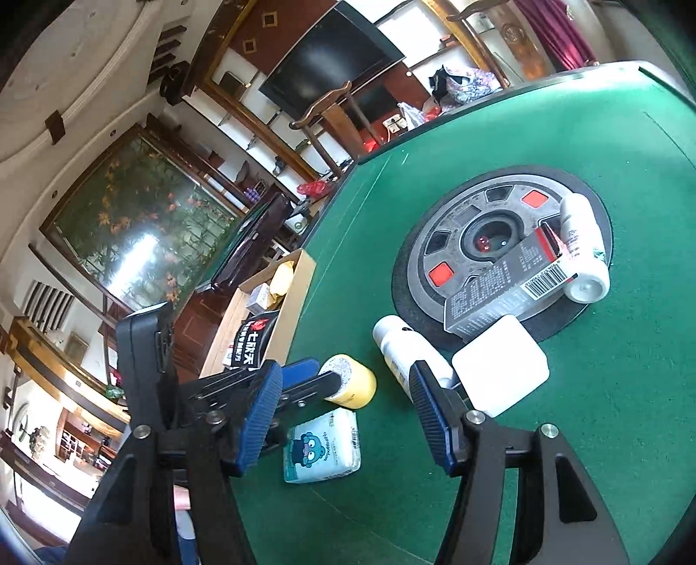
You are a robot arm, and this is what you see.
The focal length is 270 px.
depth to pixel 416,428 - 0.168m
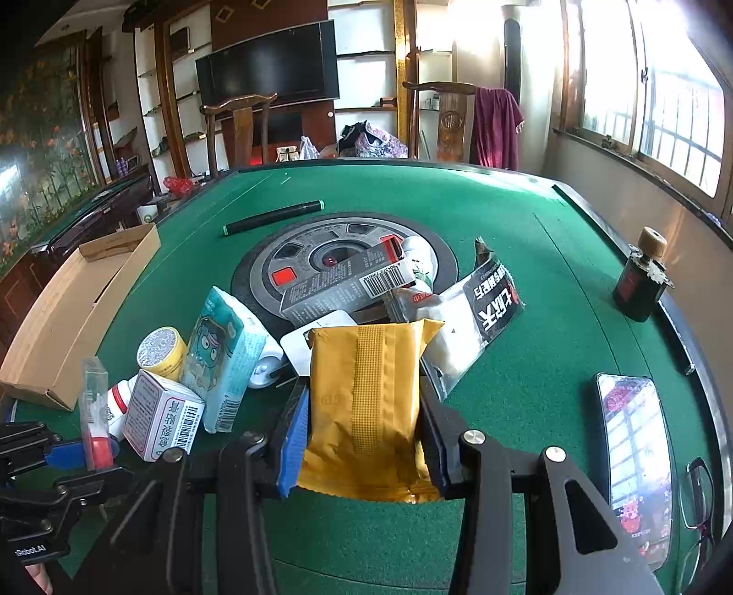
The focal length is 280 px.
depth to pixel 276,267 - 0.279m
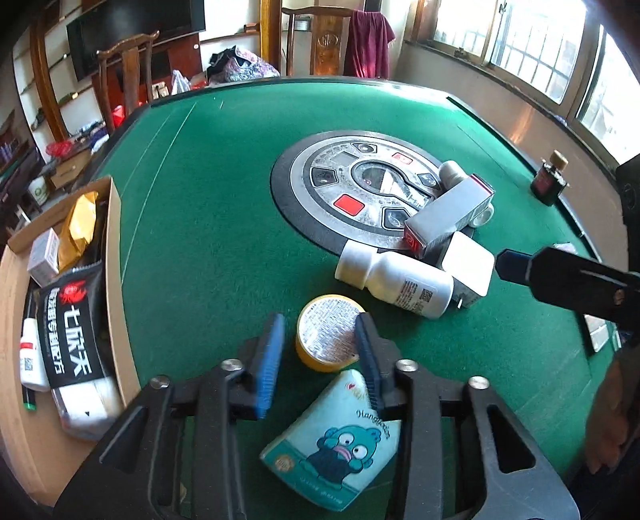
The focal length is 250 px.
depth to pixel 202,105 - 0.379m
